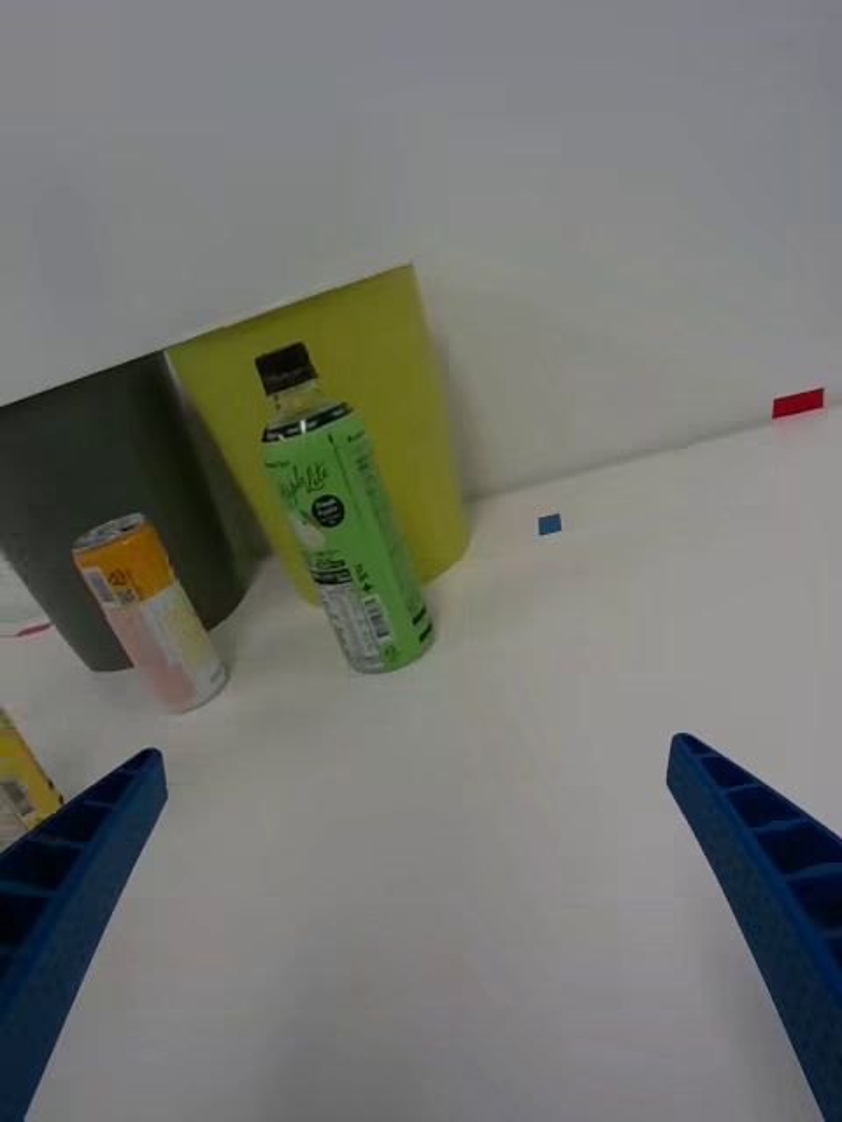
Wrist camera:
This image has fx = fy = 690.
Width across the green bottle, please.
A: 3.6 centimeters
B: 5.9 centimeters
Answer:
B
How long is the green bottle physically?
A: 35.5 centimeters
B: 20.3 centimeters
Answer:
B
Check which of the light green bin and the green bottle is farther from the camera.
A: the light green bin
B: the green bottle
Answer:
A
